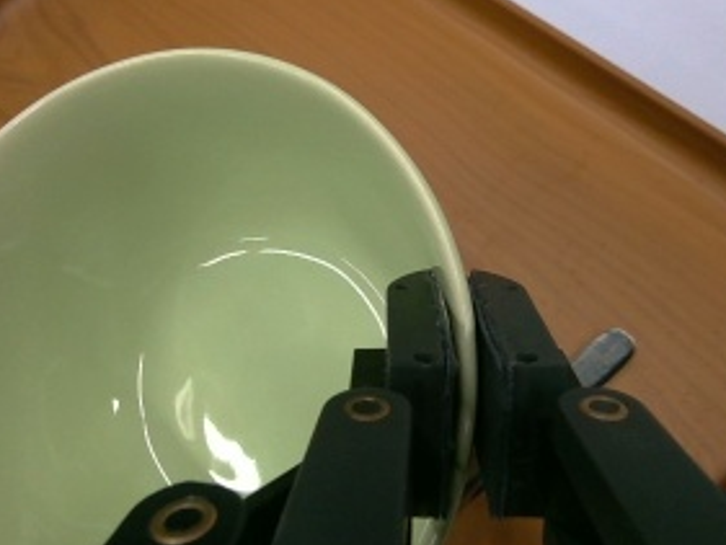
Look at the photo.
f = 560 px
3D distance between the bowl at (153, 324) and pixel (564, 158): 13.5 cm
shallower of the bowl at (153, 324) and pixel (404, 370): Pixel (404, 370)
additional distance pixel (561, 76) beyond pixel (311, 117): 6.5 cm
farther item, pixel (608, 378) vs pixel (218, 280): Pixel (218, 280)
pixel (471, 236) range from camera: 17.1 cm
pixel (564, 158) distance to camera: 17.1 cm
